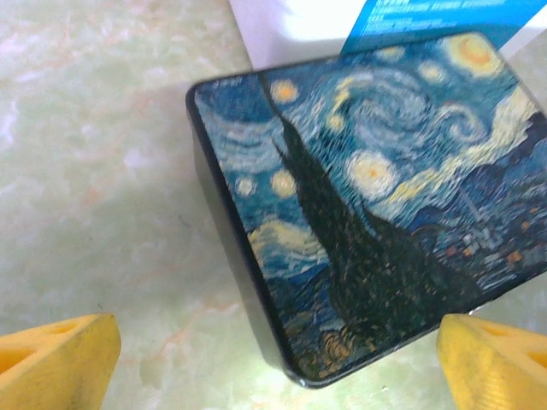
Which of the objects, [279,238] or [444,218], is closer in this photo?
[279,238]

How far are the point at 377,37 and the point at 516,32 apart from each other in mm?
157

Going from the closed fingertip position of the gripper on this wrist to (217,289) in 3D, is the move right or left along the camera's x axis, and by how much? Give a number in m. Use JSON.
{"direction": "left", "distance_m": 0.041}

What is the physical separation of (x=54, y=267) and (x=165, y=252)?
7.4 cm

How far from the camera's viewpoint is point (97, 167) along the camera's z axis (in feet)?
0.848

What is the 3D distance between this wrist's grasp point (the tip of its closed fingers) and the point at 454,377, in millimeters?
49

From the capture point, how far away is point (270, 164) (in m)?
0.188

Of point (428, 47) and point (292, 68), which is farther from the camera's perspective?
point (428, 47)

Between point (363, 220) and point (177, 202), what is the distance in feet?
0.475

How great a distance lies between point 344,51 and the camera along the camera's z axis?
0.831ft

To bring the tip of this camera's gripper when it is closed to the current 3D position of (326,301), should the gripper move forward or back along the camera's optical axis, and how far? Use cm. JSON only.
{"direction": "forward", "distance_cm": 7.1}

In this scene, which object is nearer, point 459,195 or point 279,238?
point 279,238

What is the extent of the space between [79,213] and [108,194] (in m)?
0.024

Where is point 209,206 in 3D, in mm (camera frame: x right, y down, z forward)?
(-50, 1, 263)

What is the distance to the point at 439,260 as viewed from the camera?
0.185 metres

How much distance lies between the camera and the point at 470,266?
0.187 m

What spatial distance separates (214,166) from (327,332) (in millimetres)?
103

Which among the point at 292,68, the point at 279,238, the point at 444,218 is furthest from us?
the point at 292,68

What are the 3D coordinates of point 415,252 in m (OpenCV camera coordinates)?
(0.078, 0.026, 0.184)

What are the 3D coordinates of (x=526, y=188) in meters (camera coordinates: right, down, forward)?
(0.162, -0.011, 0.214)

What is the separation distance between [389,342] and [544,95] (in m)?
0.386

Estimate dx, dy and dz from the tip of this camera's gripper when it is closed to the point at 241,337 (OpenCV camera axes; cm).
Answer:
(-2.3, 6.3, 13.7)

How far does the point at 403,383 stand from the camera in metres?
0.240

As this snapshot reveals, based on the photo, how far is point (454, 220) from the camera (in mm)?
196

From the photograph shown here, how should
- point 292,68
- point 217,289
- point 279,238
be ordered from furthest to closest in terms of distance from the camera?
point 217,289 > point 292,68 > point 279,238

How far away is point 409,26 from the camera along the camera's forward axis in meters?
0.249

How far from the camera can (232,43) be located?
1.077 feet
